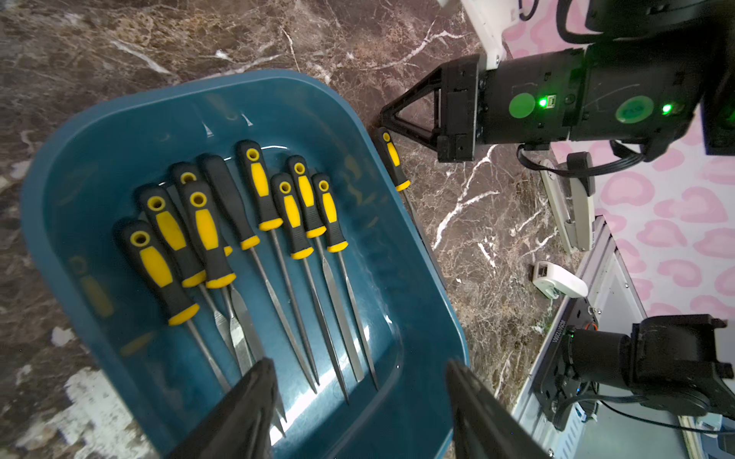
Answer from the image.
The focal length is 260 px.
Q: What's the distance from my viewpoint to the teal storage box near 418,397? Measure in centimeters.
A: 19.6 centimeters.
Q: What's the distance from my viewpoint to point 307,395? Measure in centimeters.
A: 18.9 centimeters.
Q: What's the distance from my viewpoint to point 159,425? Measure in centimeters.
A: 10.4 centimeters.
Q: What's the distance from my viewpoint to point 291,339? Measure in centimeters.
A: 18.7 centimeters.
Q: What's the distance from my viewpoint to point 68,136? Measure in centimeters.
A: 10.2 centimeters.
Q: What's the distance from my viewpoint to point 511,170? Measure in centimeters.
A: 38.8 centimeters.
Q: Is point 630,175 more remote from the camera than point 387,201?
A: Yes.
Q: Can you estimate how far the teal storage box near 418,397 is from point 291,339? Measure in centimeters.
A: 10.5 centimeters.
